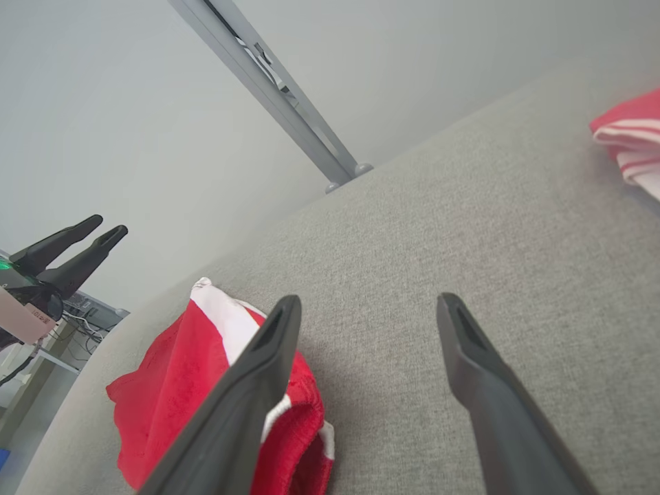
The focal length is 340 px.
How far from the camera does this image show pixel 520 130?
0.810 feet

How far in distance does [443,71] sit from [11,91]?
0.801 m

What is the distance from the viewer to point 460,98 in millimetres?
561

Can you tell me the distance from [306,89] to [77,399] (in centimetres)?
63.3

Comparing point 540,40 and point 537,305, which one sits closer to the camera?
point 537,305

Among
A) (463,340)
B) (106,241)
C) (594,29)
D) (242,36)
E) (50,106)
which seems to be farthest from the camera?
(50,106)

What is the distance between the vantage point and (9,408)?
5.691 feet

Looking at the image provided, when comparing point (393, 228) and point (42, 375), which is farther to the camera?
point (42, 375)

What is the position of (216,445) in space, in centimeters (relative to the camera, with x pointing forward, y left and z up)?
(6.2, 2.1, -3.6)

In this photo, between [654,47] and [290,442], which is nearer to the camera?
[290,442]

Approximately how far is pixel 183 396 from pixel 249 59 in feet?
1.754

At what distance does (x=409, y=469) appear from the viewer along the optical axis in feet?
0.485

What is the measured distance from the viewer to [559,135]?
21.8 cm

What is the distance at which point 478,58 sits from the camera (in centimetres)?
51.5

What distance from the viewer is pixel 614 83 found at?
0.702ft

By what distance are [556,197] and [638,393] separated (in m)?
0.115

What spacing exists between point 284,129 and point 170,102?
0.208 meters

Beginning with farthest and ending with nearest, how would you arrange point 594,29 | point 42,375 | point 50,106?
point 42,375 → point 50,106 → point 594,29

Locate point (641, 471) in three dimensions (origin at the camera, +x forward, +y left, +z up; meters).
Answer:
(0.098, -0.108, -0.078)

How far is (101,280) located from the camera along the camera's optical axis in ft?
3.679

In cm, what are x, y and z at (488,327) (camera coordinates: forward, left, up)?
(16.5, -8.1, -4.1)

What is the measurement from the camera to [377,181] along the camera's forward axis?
345 mm

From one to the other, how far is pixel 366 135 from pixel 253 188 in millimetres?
276
